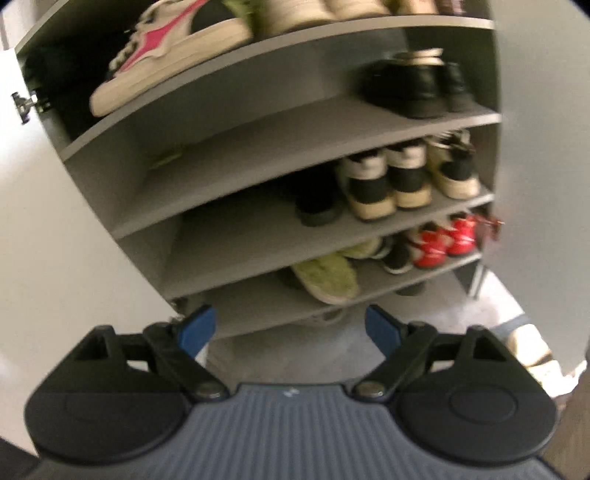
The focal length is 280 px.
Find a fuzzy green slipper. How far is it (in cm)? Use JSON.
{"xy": [328, 277], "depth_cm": 54.4}
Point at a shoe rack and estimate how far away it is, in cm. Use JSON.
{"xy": [275, 107], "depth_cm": 63.5}
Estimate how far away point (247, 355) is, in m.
0.778
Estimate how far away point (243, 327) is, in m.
0.634
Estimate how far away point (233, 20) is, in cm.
25.0
